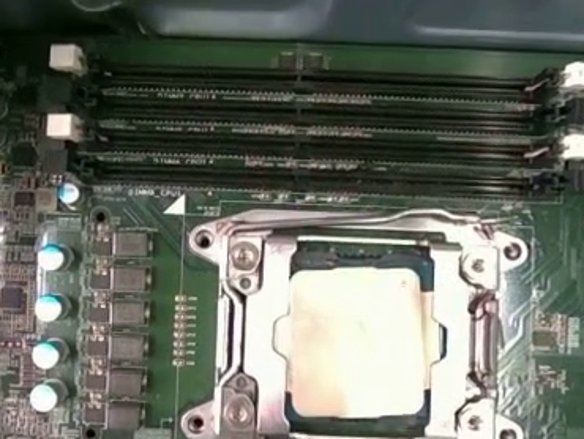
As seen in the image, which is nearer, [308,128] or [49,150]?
[49,150]

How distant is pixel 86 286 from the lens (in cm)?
18.5

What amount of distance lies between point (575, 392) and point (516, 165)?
71 millimetres

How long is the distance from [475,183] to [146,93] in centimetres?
10.4

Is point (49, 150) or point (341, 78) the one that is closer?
point (49, 150)

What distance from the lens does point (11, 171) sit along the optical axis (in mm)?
188

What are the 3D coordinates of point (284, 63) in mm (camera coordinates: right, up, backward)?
(-3, 47, -197)

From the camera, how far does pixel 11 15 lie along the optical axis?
0.602ft

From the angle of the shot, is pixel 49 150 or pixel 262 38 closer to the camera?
pixel 49 150

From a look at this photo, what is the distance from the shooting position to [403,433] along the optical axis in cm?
18.4

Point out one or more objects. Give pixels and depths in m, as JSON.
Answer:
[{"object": "cpu cover", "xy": [258, 352], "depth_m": 0.181}]

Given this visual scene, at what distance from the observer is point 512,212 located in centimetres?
19.9

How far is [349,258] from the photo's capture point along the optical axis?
0.188 m

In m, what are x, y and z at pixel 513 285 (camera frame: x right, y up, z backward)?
(0.067, -0.020, -0.196)

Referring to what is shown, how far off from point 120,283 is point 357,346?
0.071 meters

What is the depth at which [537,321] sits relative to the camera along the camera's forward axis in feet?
0.642

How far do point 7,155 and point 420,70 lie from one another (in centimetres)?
13.0

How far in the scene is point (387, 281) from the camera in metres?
0.185
